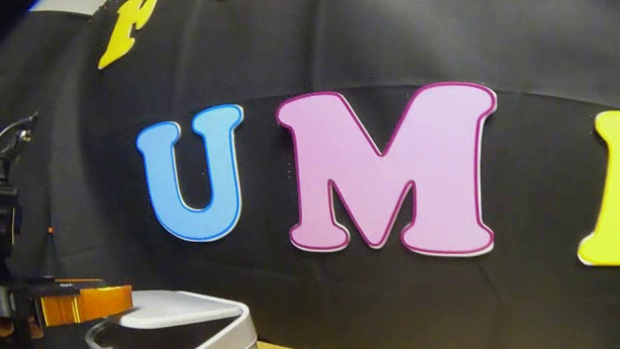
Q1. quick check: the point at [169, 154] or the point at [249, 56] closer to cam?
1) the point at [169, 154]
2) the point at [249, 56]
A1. 2

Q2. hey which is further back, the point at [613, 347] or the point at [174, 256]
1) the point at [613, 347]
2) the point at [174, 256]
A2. 2

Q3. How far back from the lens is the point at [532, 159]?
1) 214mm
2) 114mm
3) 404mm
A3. 3

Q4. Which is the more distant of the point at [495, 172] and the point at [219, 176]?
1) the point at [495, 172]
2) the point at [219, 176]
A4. 2

